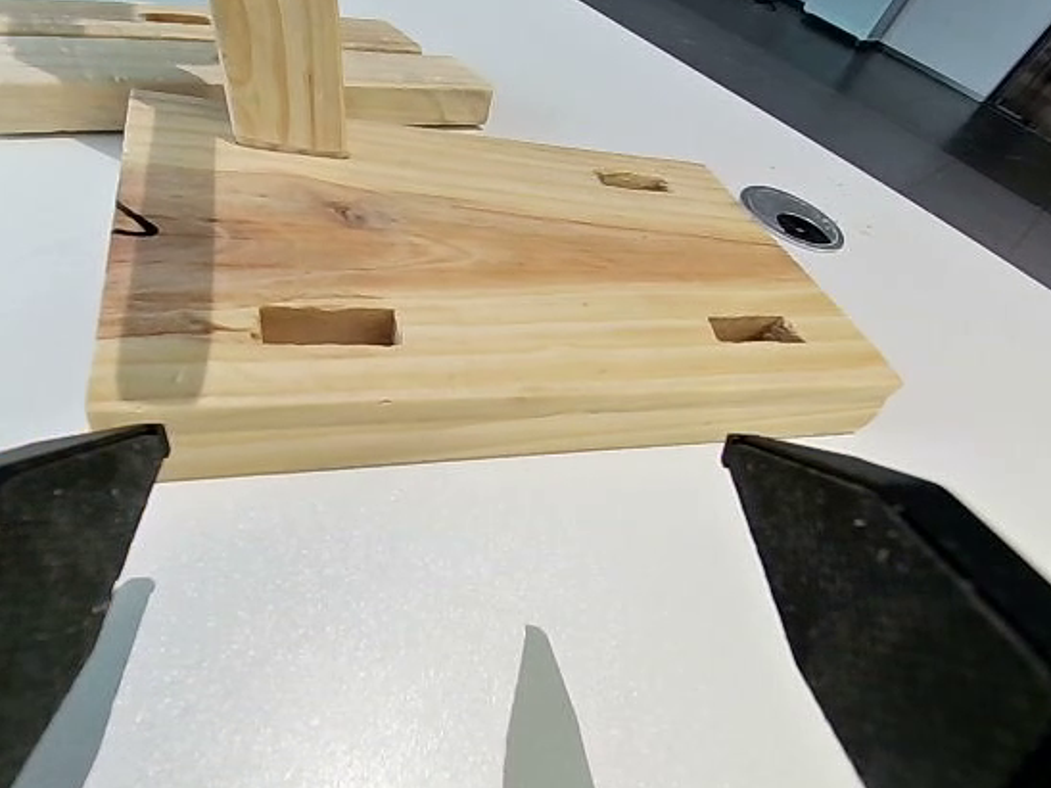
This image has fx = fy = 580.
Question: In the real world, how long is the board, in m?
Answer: 0.235

